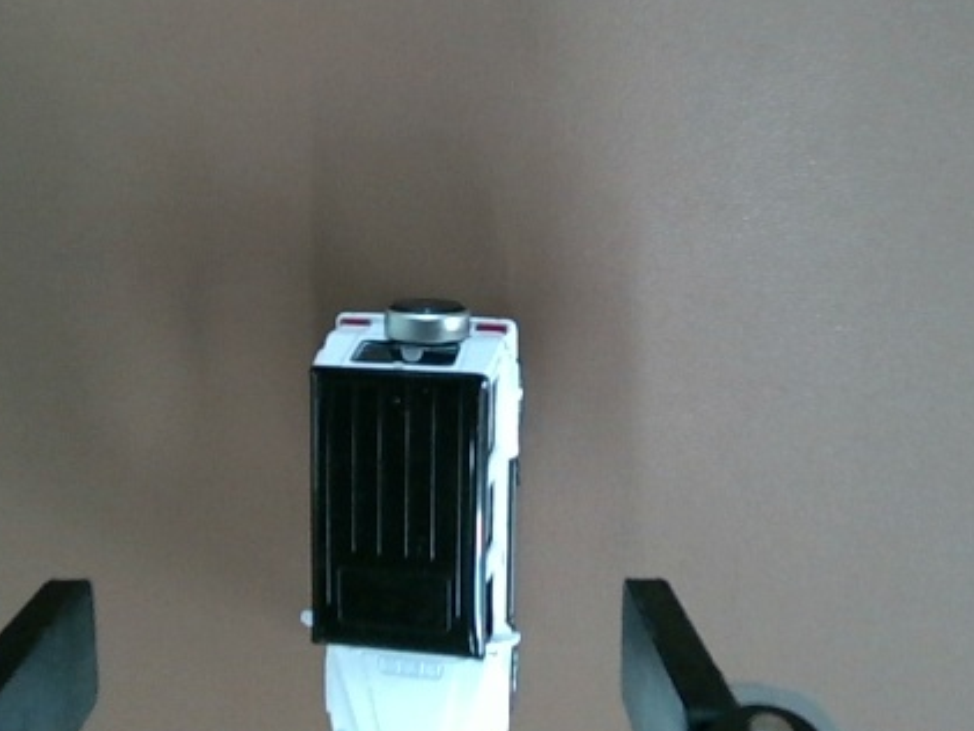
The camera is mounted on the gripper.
How far is the white jeep toy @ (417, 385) from the end of the gripper fingers (inches)? Round it. Digits only.

2

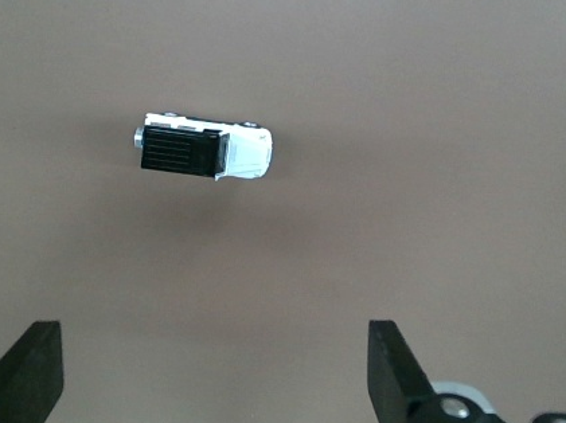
How far is the white jeep toy from the end of the gripper fingers (inches)? Round it. Digits only.

13

